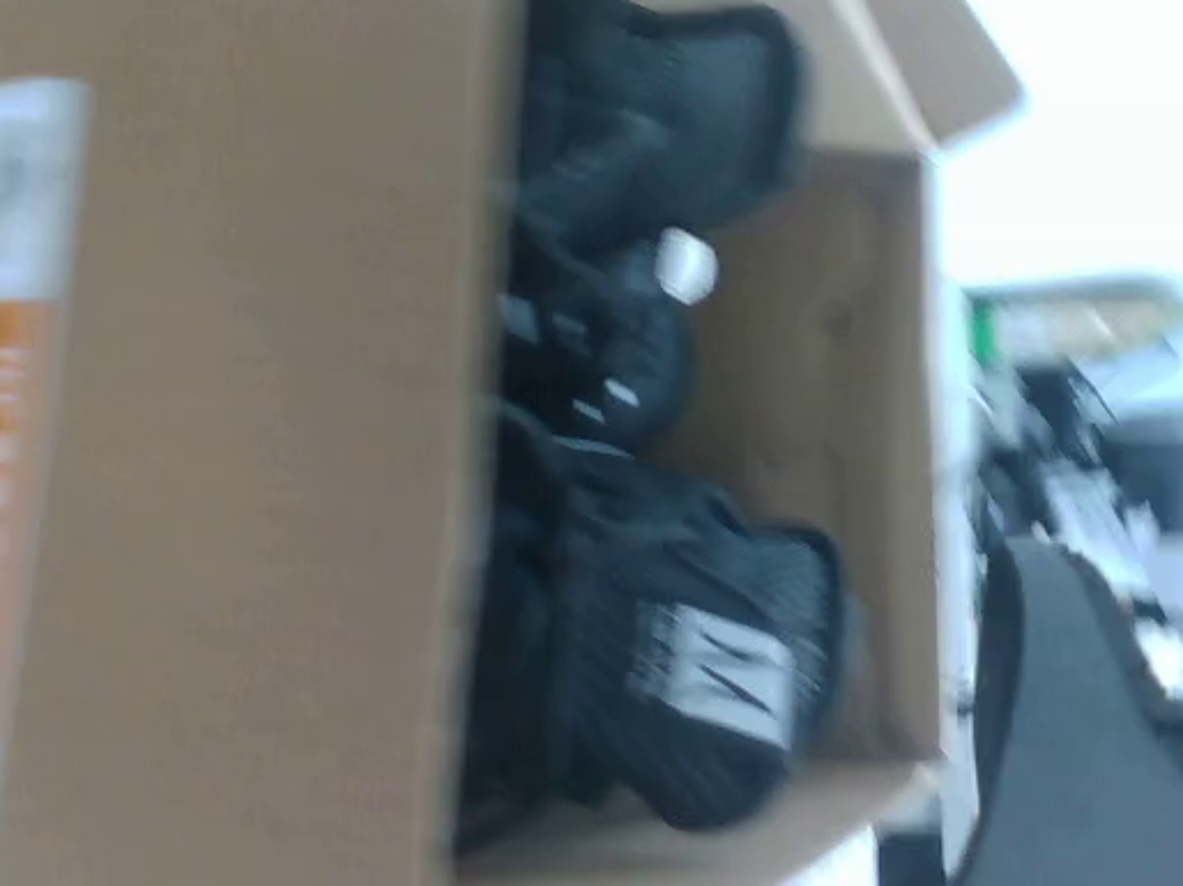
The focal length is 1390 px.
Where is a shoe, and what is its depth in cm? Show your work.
Location: (657, 113)
Endpoints: (522, 102), (798, 119)
Size in the image = sqrt((798 - 522)^2 + (119 - 102)^2) = 277 px
Real size ≈ 6.3 cm
Distance = focal length * real size / size in the image = 1390 * 6.3 / 277 = 31.6 cm
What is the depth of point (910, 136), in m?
0.455
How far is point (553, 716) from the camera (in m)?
0.288
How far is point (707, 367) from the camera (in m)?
0.490
